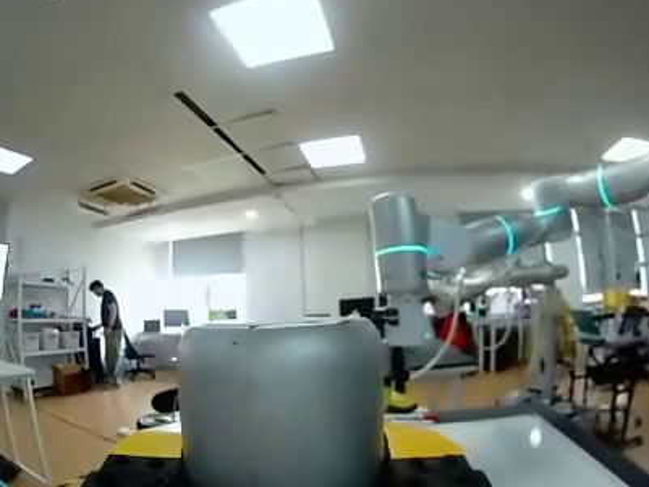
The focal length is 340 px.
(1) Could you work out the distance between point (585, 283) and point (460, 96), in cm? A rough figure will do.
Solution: 363cm
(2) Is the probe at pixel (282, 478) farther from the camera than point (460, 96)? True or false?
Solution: False
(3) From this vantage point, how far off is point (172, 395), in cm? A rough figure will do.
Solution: 148cm
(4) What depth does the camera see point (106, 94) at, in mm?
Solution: 2013mm
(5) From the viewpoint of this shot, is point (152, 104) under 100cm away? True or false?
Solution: False
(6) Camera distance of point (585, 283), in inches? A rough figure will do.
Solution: 159in
